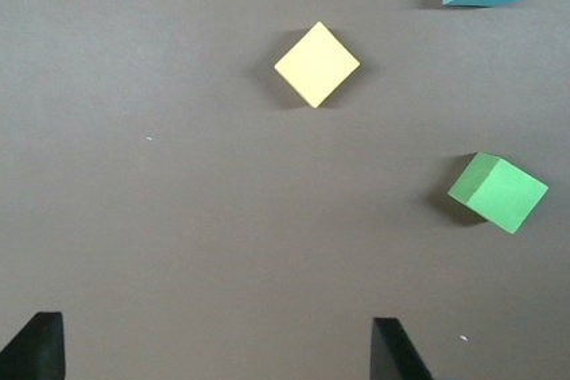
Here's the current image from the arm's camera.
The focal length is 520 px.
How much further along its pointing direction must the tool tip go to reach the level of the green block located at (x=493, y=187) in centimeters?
36.2 centimeters.

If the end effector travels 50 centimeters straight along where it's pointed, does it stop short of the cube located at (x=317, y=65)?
No.

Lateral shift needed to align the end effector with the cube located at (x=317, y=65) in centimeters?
7.7 centimeters to the right.

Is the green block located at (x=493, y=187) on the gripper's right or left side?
Right.

